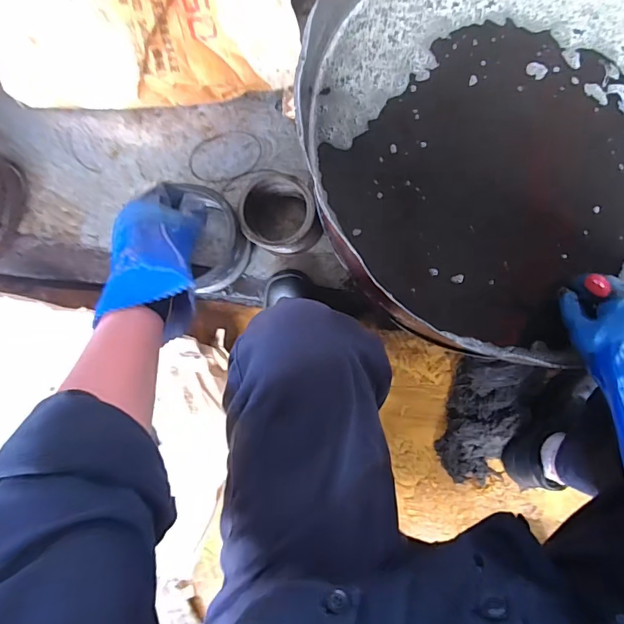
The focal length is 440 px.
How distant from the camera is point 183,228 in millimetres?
482

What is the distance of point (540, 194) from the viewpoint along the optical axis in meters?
0.495

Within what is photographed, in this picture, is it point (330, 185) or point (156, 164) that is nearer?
point (330, 185)

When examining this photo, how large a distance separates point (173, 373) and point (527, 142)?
647 mm

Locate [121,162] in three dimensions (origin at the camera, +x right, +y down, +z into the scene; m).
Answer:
(-0.325, -0.268, 0.811)

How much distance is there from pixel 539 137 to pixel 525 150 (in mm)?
26

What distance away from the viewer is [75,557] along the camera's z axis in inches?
10.47

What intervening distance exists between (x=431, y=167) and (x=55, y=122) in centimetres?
68.7

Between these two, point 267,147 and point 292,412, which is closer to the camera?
point 292,412

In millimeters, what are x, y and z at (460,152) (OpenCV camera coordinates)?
(186, -199, 503)

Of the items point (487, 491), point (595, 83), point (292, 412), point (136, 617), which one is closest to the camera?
point (136, 617)

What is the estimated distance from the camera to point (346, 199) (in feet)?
1.679

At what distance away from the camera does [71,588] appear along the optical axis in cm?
25.3

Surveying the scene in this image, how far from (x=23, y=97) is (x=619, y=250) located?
93.2 centimetres

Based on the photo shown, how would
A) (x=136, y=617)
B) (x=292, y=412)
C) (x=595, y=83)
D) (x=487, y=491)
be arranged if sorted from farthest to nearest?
(x=487, y=491)
(x=595, y=83)
(x=292, y=412)
(x=136, y=617)

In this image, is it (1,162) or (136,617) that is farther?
(1,162)

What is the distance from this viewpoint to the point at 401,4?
0.510 metres

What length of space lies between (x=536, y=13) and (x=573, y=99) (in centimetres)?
12.3

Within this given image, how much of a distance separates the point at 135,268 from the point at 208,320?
392mm

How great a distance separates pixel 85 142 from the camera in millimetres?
816

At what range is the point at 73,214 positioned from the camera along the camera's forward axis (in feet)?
2.657

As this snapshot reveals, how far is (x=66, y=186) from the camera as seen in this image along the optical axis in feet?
2.669

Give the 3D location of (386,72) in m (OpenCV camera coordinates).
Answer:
(0.096, -0.299, 0.512)
